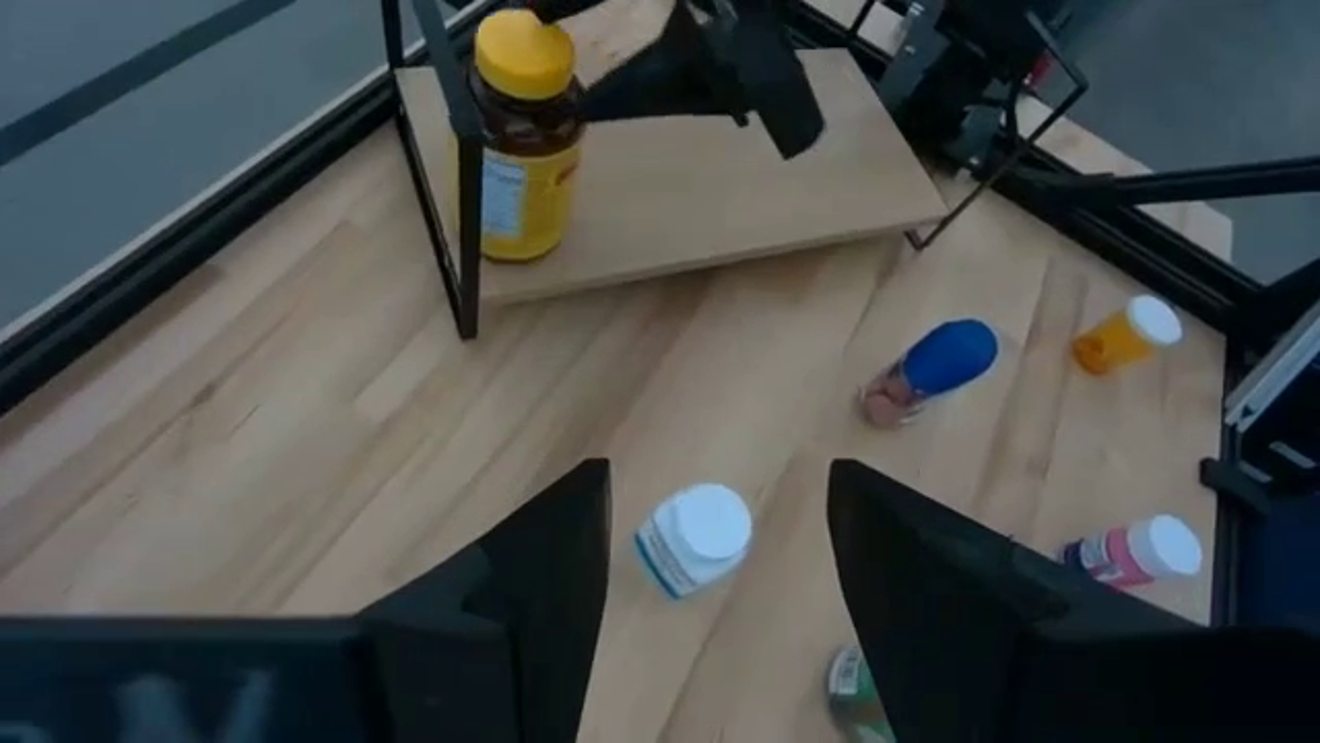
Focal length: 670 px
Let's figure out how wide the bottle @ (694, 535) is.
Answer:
49 mm
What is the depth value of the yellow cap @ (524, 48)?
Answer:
312 mm
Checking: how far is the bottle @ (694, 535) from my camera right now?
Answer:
333 mm
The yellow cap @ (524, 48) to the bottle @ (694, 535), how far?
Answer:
247 mm
